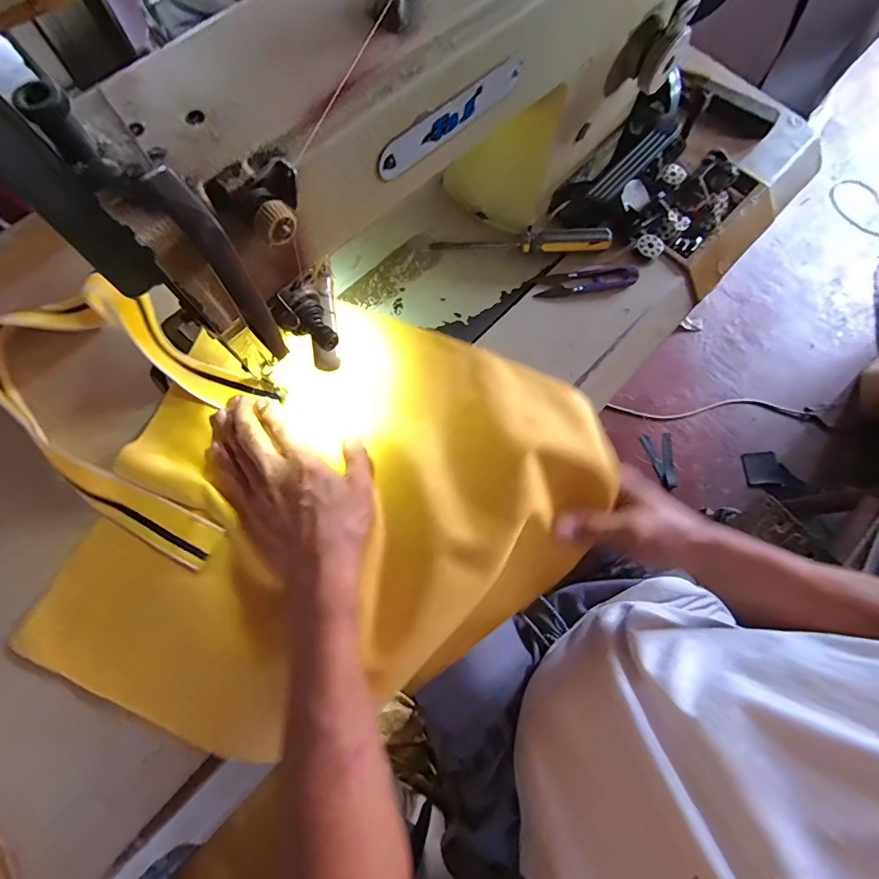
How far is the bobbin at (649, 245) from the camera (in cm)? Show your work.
Edges: (639, 237), (660, 255)
Actual size across the view: about 2.7 cm
Size in the image = sqrt((660 - 639)^2 + (255 - 237)^2) = 28 px
Focal length: about 430 px
Depth = focal length * actual size / size in the image = 430 * 2.7 / 28 = 41.5 cm
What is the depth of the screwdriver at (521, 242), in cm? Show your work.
Edges: (429, 245), (613, 240)
Actual size across the view: about 17.5 cm
Size in the image = sqrt((613 - 429)^2 + (245 - 240)^2) = 184 px
Depth = focal length * actual size / size in the image = 430 * 17.5 / 184 = 40.9 cm
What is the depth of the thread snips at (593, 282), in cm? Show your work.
Edges: (538, 284), (639, 272)
Actual size across the view: about 9.7 cm
Size in the image = sqrt((639 - 538)^2 + (284 - 272)^2) = 102 px
Depth = focal length * actual size / size in the image = 430 * 9.7 / 102 = 40.9 cm
